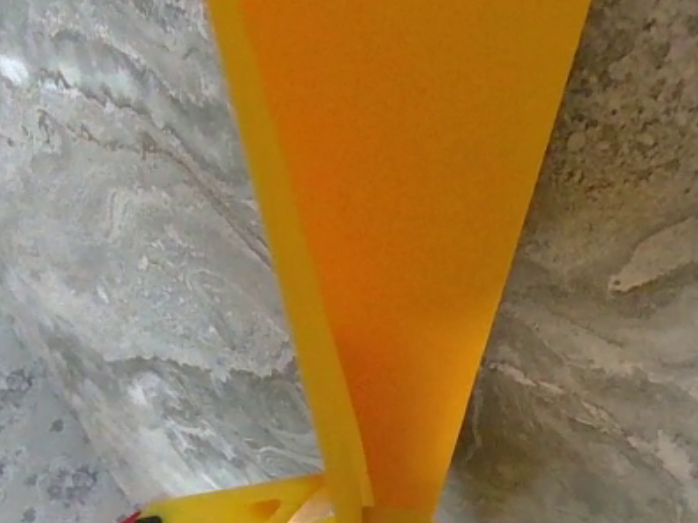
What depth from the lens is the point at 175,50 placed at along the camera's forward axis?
0.557 ft

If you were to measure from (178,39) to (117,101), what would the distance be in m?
0.05

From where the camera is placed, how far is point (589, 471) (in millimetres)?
132

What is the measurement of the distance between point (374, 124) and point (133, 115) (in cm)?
12.3

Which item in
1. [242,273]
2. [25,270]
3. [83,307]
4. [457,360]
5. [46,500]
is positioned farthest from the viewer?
[46,500]

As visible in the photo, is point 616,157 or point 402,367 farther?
point 402,367

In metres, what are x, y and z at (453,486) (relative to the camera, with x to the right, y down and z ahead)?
(0.027, 0.058, 0.175)

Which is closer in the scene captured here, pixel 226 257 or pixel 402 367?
pixel 402 367

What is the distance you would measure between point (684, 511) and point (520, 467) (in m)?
0.04

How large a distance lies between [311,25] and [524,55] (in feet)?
0.10

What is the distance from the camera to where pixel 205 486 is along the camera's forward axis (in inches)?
15.15

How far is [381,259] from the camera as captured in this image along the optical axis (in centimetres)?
11.5

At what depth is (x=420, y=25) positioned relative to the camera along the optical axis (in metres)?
0.10

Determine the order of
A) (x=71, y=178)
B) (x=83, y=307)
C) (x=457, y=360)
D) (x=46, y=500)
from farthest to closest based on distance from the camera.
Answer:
(x=46, y=500) > (x=83, y=307) > (x=71, y=178) > (x=457, y=360)

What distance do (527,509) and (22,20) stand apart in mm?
220

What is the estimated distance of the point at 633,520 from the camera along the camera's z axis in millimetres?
129

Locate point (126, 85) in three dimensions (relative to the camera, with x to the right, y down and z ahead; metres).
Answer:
(-0.064, -0.051, 0.200)

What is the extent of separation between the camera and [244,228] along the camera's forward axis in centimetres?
19.0

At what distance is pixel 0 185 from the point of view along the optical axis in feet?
1.25

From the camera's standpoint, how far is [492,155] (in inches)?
4.04

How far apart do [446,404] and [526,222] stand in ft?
0.12

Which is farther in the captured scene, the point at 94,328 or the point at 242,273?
the point at 94,328

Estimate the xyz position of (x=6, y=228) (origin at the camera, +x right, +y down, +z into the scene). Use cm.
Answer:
(-21.4, -2.1, 43.0)
